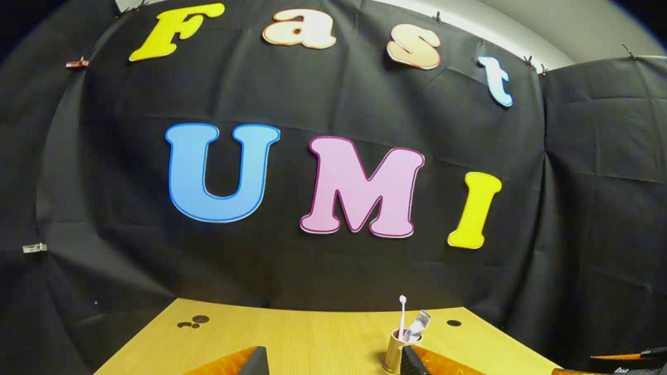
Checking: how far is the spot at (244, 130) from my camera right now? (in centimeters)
72.3 cm
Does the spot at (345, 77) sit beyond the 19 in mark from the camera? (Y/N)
Y
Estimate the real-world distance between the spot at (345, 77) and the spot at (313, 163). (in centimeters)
32.1 cm
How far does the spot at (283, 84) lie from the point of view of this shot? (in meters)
0.730 m
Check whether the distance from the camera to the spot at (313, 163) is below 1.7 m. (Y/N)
Y
